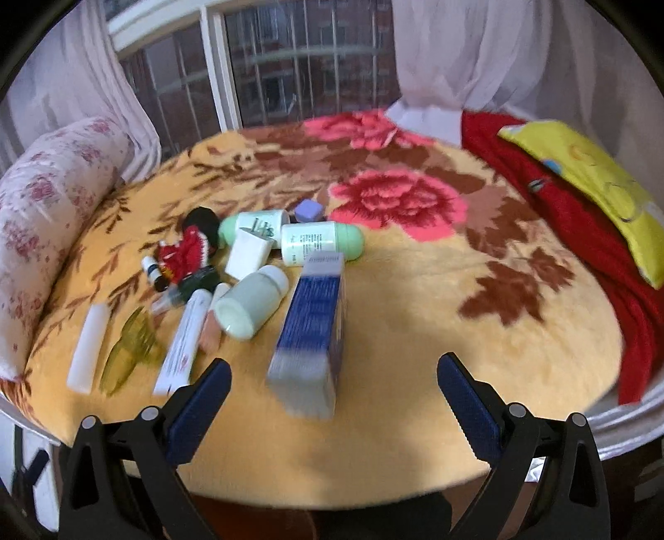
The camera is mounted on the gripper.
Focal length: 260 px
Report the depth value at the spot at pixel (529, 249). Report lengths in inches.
10.8 in.
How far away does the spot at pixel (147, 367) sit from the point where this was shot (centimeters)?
17.6 cm.
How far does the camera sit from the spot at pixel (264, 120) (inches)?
24.4 in.
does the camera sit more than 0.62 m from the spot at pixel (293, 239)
Nope.
